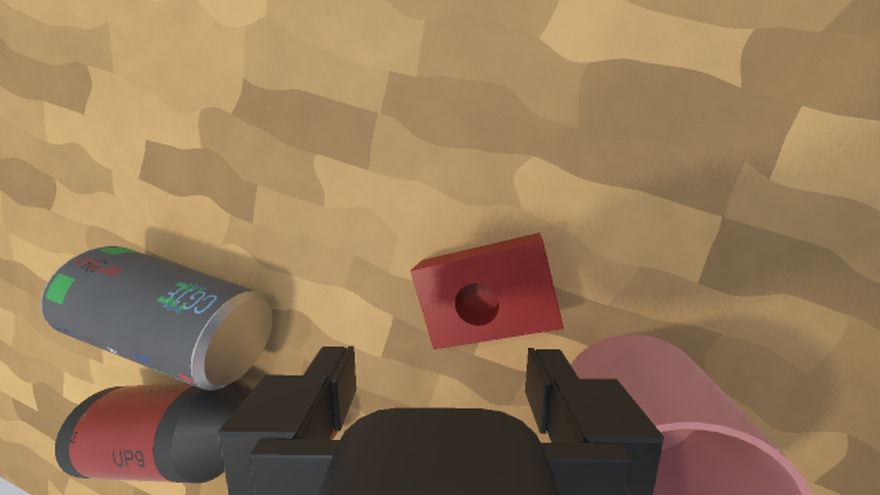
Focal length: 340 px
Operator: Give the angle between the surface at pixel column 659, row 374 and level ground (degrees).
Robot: 90°
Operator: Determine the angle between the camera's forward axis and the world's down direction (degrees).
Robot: 17°
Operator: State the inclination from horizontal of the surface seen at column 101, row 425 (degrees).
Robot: 43°
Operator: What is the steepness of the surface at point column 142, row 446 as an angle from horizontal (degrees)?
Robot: 21°
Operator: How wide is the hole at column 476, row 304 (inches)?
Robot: 1.0 inches
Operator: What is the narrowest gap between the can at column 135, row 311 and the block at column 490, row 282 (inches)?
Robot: 4.4 inches
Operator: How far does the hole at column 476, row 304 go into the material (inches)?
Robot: 0.8 inches
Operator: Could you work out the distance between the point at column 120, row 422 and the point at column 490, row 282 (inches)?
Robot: 10.7 inches
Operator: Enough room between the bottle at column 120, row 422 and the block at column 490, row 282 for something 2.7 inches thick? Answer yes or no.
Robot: Yes
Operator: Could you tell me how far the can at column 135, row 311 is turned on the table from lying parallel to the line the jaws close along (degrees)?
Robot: 13°
